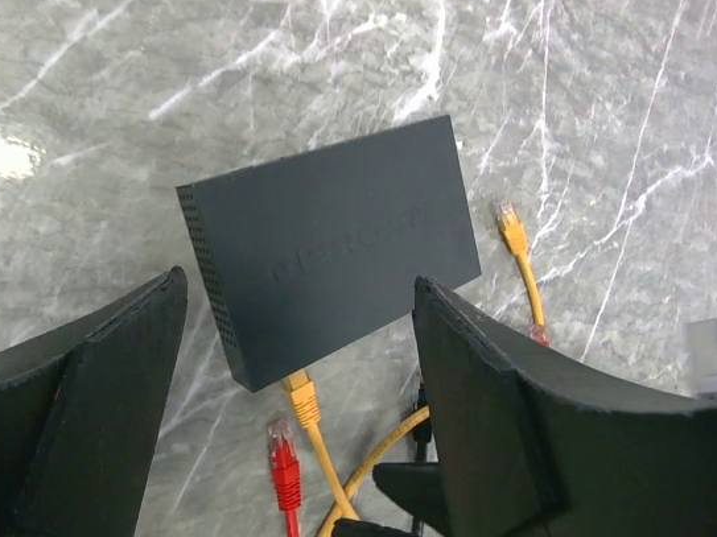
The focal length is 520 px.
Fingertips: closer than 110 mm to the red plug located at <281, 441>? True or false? False
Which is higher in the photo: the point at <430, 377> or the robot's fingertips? The robot's fingertips
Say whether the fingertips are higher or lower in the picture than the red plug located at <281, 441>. Higher
